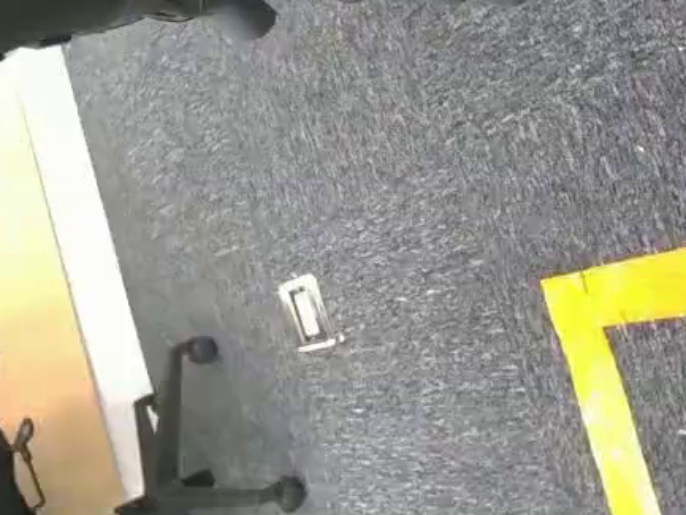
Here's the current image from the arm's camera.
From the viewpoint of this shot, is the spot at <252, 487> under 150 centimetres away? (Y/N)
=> Y
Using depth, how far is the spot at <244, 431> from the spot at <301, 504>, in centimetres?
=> 9.6 centimetres
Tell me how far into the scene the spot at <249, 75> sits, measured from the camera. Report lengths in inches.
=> 26.2 inches
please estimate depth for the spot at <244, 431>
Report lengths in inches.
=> 26.9 inches
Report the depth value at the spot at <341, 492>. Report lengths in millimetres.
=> 590 millimetres
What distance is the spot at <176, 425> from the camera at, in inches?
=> 28.2 inches
